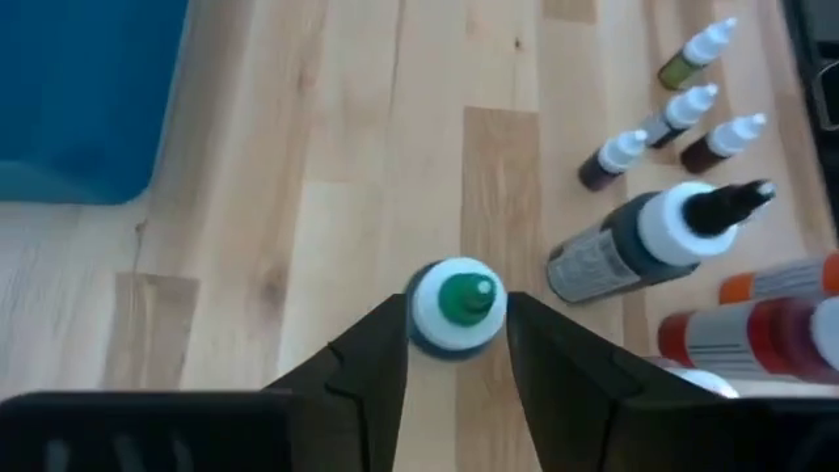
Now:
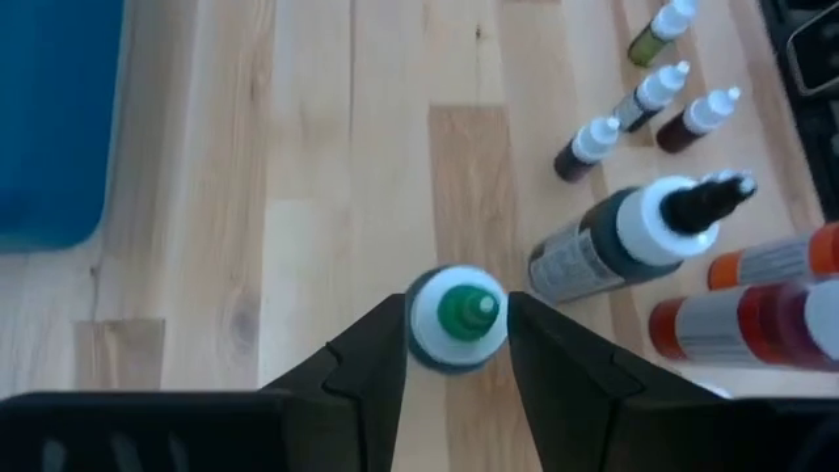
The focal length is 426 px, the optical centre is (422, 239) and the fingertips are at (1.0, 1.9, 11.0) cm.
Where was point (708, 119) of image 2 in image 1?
[732, 143]
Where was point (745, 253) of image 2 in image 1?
[758, 274]
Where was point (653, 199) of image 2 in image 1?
[675, 202]
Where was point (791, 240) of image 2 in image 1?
[804, 263]
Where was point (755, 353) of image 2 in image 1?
[762, 363]
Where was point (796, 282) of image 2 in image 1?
[806, 298]
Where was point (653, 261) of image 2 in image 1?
[671, 260]
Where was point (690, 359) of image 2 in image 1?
[696, 367]
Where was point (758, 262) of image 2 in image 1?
[771, 282]
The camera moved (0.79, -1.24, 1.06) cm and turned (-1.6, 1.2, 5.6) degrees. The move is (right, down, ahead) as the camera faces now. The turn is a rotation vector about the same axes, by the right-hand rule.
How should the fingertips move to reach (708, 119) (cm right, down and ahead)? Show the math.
In image 1: (732, 143)
Lens distortion: small, but the shift is too small to rely on once the turn is undone
Depth by eye ≈ 21.8 cm
Right of the camera ≈ 14.8 cm
Down from the camera ≈ -6.2 cm
From the fingertips = (right, down, depth) − fingertips = (14.8, -6.2, 21.8) − (1.0, 1.9, 11.0) = (13.8, -8.1, 10.8) cm
Between the fingers? no
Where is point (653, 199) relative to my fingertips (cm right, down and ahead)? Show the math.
In image 1: (675, 202)
Lens distortion: small
Without the rotation = (675, 202) rotated by (1.6, -1.2, -5.6) degrees = (659, 167)
Parallax in y = 167 − 199 = -32 px
Pixels from centre = 167 − 239 = -72 px
Depth = (focal length × move down − pixels from centre × move ahead) / parallax = (426 × (-1.24) − (-72) × 1.06) / (-32) = (-528.24 − (-76.32)) / (-32) = -451.92 / (-32) = 14.1 cm
Right of the camera = (x − centre x) × depth / focal length = (653 − 422) × 14.1 / 426 = 7.6 cm
Down from the camera = (y − centre y) × depth / focal length = (199 − 239) × 14.1 / 426 = -1.3 cm
From the fingertips = (right, down, depth) − fingertips = (7.6, -1.3, 14.1) − (1.0, 1.9, 11.0) = (6.6, -3.2, 3.1) cm
Between the fingers? no
